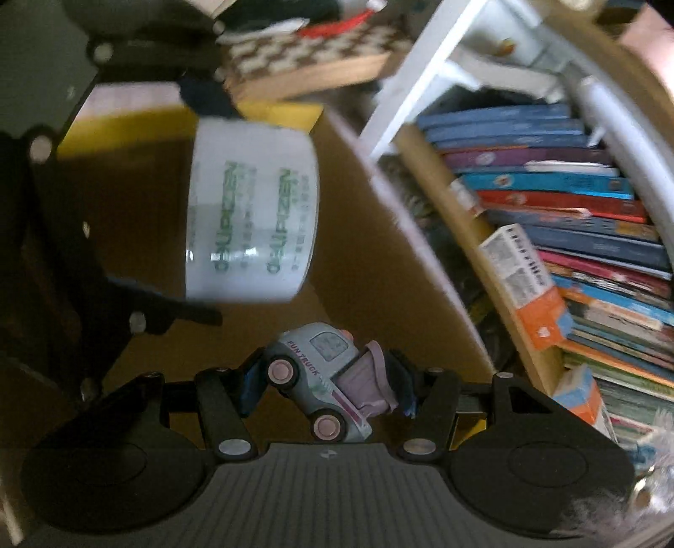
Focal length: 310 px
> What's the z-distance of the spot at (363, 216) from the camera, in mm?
Roughly 194 mm.
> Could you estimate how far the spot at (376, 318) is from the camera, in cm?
Roughly 20 cm.
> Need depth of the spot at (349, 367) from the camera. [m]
Roughly 0.12 m.
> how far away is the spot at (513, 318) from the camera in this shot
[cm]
Roughly 30 cm.
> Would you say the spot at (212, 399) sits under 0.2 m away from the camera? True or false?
True.
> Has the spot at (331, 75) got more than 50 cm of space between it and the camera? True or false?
False.
